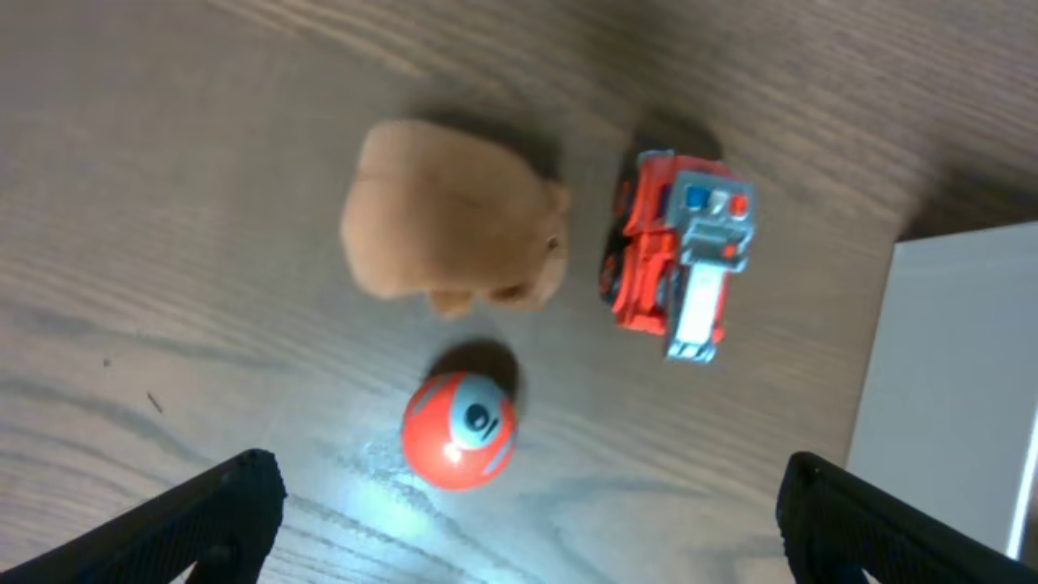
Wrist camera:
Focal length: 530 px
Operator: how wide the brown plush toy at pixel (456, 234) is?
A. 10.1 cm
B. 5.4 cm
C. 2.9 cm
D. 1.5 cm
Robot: A
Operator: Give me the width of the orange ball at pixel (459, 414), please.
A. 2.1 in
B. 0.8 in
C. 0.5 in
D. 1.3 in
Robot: A
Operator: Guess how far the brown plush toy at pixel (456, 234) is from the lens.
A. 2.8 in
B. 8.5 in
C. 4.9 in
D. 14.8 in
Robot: B
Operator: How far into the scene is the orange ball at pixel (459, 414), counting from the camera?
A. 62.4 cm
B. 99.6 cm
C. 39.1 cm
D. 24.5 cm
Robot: D
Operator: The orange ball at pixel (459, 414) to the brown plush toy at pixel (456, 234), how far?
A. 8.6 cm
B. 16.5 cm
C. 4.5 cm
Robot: A
